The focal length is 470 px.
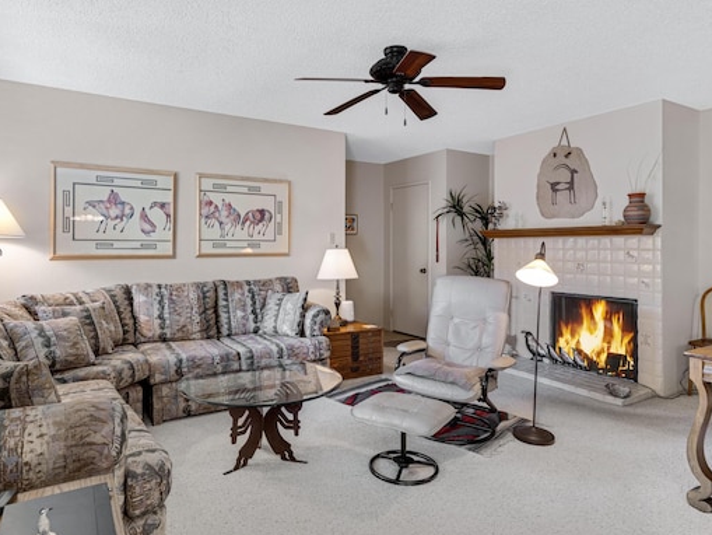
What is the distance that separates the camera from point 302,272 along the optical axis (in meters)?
5.04

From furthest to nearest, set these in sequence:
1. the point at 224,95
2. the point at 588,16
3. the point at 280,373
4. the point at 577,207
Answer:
the point at 577,207, the point at 224,95, the point at 280,373, the point at 588,16

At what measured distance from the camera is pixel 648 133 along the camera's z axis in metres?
4.14

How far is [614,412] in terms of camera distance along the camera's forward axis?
12.5 feet

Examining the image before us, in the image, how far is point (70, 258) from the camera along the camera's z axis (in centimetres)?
386

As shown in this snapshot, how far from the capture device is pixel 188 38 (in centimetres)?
284

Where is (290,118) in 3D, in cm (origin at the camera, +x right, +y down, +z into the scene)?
(-65, -147, 463)

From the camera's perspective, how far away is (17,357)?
264 cm

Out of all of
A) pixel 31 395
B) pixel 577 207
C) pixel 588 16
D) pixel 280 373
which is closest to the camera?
pixel 31 395

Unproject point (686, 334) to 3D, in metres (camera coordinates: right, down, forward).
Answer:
(2.98, 0.60, 4.39)

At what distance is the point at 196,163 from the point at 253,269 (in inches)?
45.6

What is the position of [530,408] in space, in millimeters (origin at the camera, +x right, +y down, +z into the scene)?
(1400, 1126, 3880)

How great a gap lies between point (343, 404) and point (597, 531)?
2066mm

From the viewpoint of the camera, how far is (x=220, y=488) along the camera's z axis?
2.55m

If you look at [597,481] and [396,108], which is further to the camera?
[396,108]

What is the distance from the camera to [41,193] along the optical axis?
3727 millimetres

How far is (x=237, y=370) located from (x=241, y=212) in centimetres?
167

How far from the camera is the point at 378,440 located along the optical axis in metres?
3.17

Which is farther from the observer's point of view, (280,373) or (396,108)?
(396,108)

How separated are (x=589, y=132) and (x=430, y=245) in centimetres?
240

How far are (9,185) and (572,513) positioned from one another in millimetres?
4344

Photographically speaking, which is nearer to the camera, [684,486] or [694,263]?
[684,486]

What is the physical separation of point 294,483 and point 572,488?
1.49m
